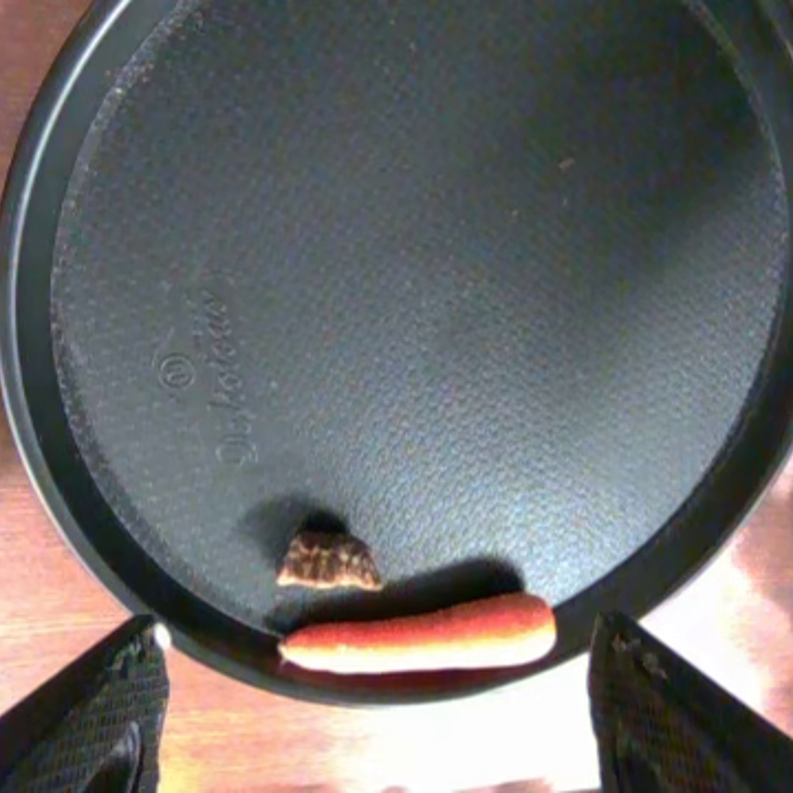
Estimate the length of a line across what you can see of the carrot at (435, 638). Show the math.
Actual size ≈ 13.0 cm
Edges: (283, 658), (554, 624)
Apparent size = sqrt((554 - 283)^2 + (658 - 624)^2) = 273 px
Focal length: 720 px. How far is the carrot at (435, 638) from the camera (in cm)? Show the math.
Depth = focal length * actual size / apparent size = 720 * 13.0 / 273 = 34.3 cm
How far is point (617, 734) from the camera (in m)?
0.084
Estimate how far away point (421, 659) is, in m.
0.335
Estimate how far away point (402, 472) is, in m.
0.326
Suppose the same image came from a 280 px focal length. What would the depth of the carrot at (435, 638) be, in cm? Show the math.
Depth = focal length * actual size / apparent size = 280 * 13.0 / 273 = 13.3 cm
